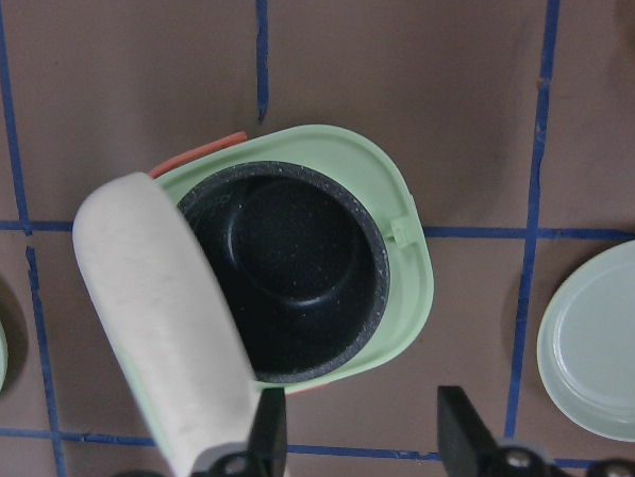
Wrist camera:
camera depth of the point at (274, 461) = 125mm
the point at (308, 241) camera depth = 414mm
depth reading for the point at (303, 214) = 410mm
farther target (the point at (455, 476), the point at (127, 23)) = The point at (127, 23)
